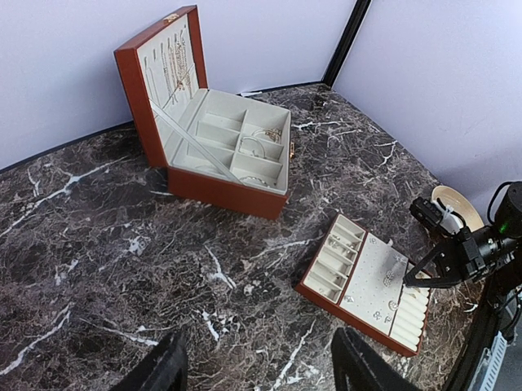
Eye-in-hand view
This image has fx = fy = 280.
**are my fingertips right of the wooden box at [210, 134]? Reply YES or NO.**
YES

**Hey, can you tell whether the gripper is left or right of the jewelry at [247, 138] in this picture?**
right

